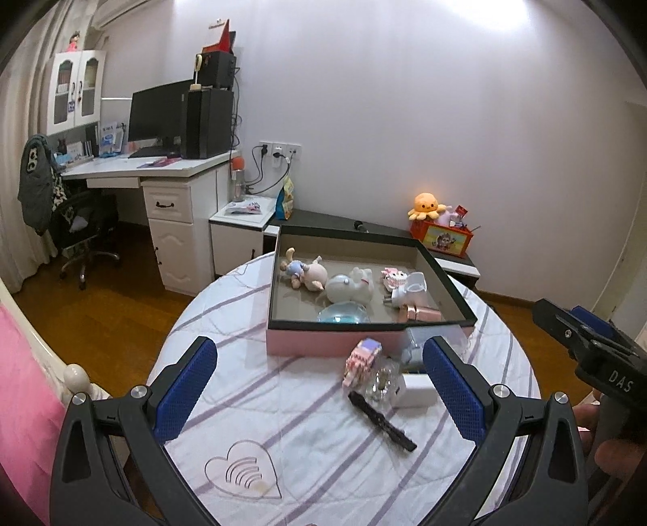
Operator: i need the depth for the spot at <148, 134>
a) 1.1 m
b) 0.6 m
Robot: a
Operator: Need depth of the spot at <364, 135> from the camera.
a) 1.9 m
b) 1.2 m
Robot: b
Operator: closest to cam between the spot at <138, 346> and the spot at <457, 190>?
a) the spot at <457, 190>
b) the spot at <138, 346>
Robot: b
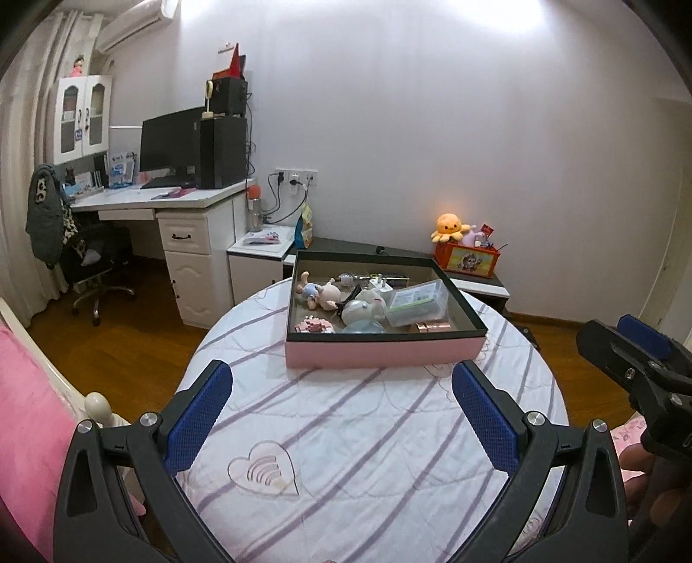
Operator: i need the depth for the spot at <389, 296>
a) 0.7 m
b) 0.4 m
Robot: b
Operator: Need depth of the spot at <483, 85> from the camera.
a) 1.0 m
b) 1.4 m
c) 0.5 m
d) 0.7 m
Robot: a
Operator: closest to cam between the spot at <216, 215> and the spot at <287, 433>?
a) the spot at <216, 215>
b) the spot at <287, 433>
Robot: b
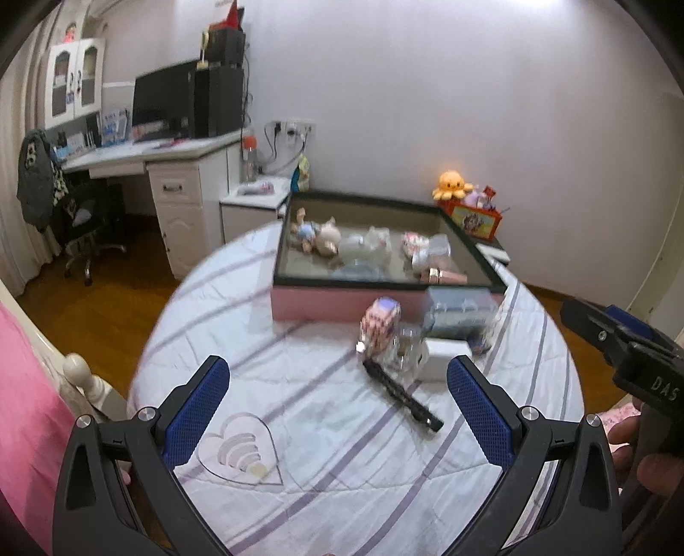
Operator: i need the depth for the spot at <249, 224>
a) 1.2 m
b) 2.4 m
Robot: a
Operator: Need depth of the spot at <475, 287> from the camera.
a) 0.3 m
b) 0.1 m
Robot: a
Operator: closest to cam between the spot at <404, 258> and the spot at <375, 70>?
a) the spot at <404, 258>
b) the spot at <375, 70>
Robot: a
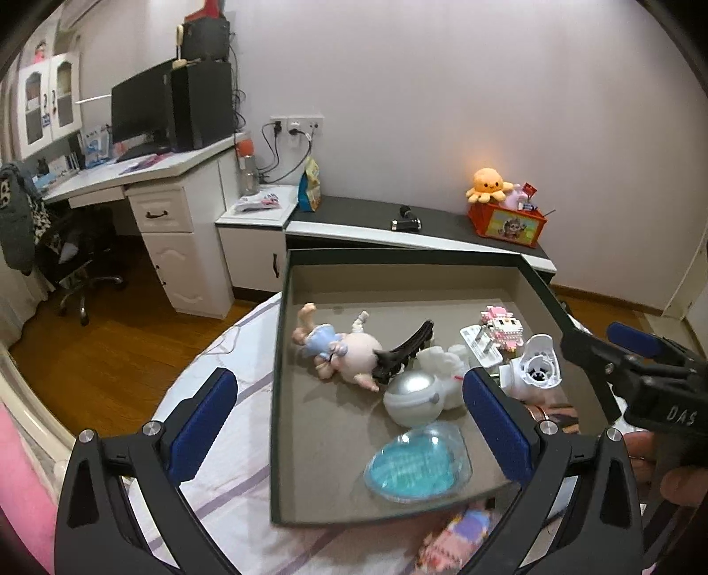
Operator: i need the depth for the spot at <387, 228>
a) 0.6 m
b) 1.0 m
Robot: b
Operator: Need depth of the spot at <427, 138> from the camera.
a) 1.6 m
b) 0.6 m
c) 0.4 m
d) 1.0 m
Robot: d
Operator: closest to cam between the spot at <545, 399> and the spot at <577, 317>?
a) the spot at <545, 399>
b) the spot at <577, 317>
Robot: a
